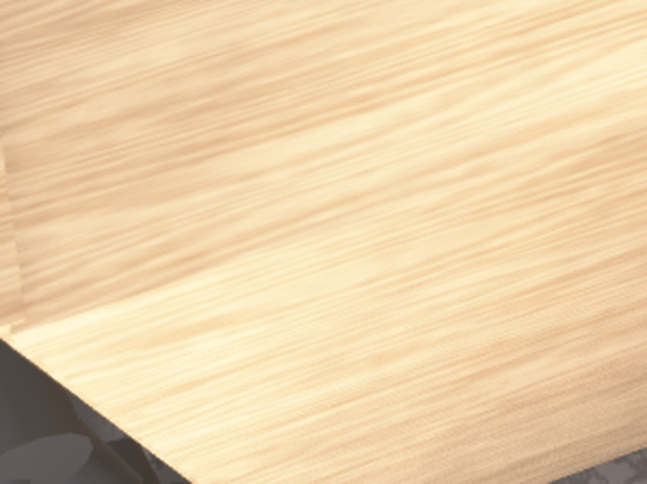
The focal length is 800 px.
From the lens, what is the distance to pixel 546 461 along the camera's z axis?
2.187 feet

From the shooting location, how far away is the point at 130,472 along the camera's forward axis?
0.590 meters

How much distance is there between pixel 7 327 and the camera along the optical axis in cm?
22.7

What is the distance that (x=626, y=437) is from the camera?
69.3 centimetres

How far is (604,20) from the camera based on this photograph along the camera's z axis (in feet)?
0.829

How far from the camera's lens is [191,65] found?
0.865 feet

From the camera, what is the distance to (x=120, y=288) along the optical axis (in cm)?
22.8
